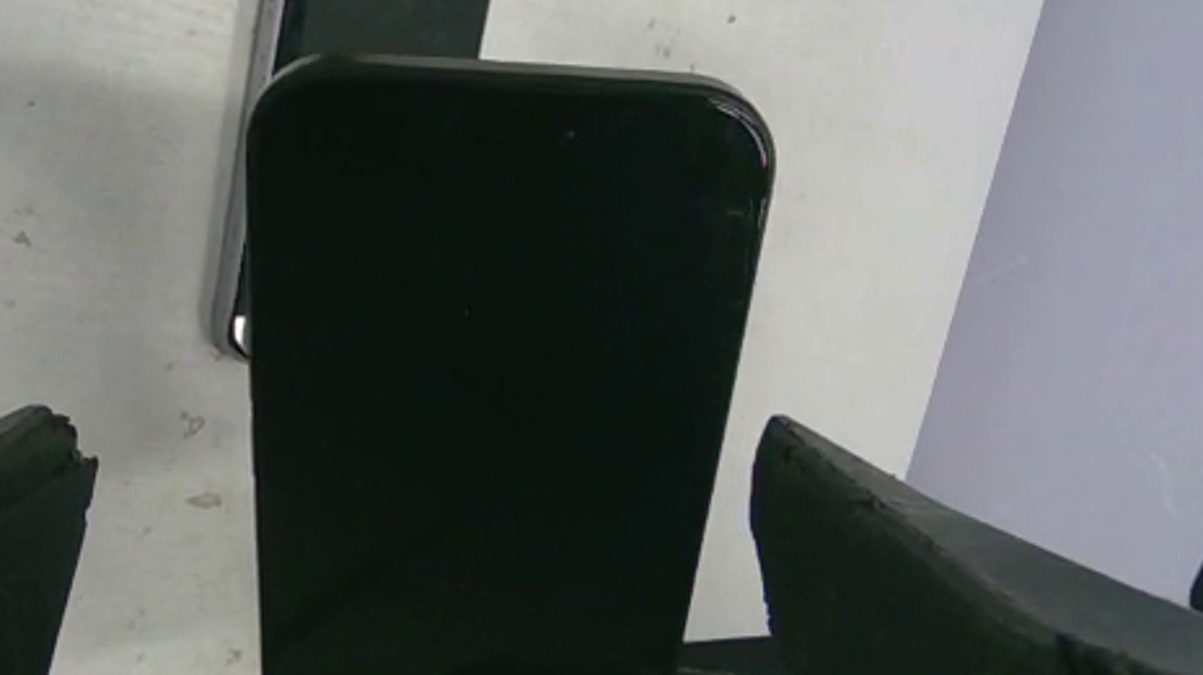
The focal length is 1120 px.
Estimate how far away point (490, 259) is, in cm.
15.4
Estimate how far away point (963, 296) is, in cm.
70.3
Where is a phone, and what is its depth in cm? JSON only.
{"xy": [503, 213], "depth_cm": 15.1}
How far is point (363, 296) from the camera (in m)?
0.156
